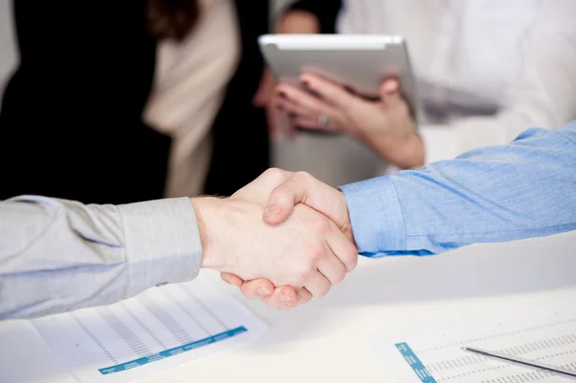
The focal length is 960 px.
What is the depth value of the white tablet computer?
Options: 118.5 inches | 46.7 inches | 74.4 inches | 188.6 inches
46.7 inches
